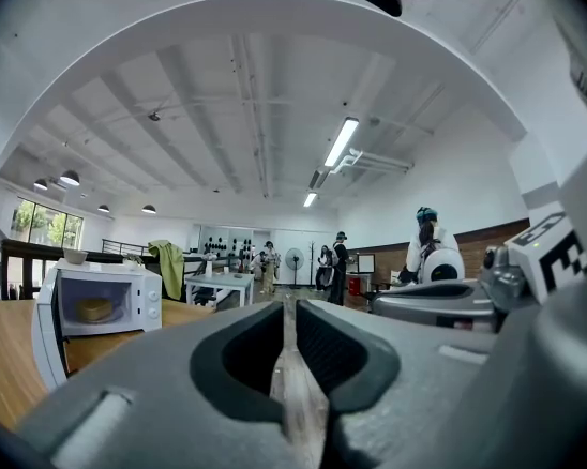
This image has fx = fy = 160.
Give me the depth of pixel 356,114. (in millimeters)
Around 1817 mm.
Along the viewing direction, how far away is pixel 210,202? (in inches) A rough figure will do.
That's 217 in.
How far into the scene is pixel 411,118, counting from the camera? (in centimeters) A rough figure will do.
Pixel 411,118 sits about 186 cm away.
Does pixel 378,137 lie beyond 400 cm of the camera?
no
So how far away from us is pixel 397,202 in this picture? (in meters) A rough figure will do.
It's about 3.06 m away.
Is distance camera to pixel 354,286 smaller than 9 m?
yes
